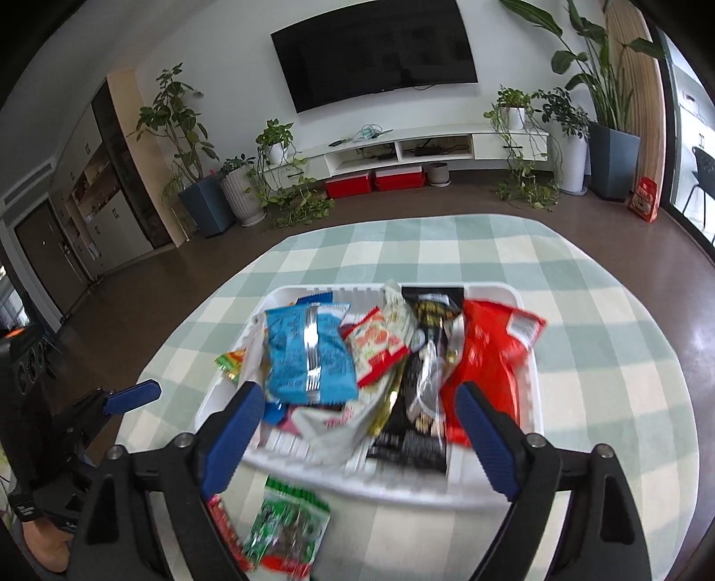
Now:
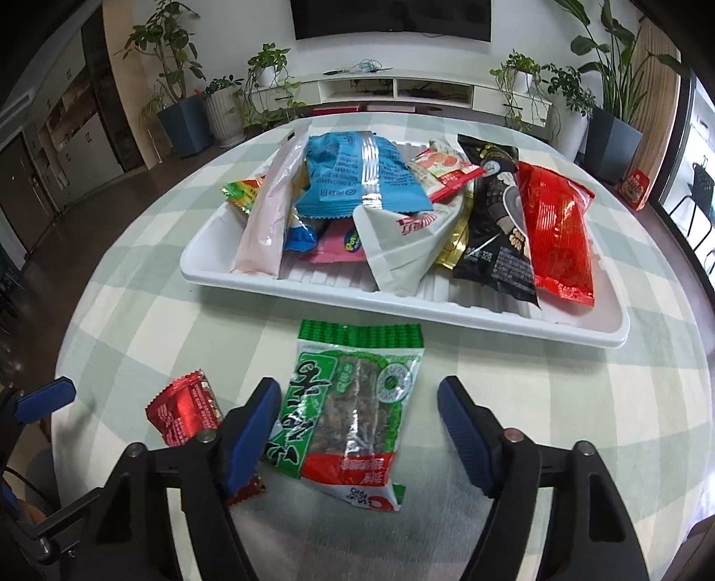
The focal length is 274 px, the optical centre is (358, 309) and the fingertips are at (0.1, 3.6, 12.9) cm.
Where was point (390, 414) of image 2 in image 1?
[307, 547]
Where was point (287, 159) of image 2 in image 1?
[255, 343]
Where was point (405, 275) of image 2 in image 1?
[335, 453]
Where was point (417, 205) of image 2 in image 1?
[346, 395]
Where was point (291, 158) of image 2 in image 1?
[258, 343]
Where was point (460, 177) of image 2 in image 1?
[386, 359]
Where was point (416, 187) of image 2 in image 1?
[349, 373]
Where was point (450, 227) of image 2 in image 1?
[372, 411]
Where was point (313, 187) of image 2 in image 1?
[272, 377]
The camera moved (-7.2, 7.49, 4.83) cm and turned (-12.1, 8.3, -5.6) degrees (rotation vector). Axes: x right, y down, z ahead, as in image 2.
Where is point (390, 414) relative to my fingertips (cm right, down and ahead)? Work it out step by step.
In image 1: (307, 547)
Lens distortion: too large to triangulate
Depth by eye ≈ 9.5 cm
Right of the camera ≈ 1.2 cm
Down from the camera ≈ 3.8 cm
Offset = (right, down, depth) − fingertips = (1.2, 3.8, 9.5) − (0.1, 3.6, 12.9) = (1.1, 0.2, -3.4) cm
Between the fingers? maybe
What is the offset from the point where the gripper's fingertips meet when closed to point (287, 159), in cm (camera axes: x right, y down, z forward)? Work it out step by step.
In image 1: (255, 343)
Lens distortion: too large to triangulate
Depth by eye ≈ 14.7 cm
Right of the camera ≈ -4.4 cm
Down from the camera ≈ -9.3 cm
Offset = (right, down, depth) − fingertips = (-4.4, -9.3, 14.7) − (0.1, 3.6, 12.9) = (-4.5, -12.9, 1.8) cm
Between the fingers? no
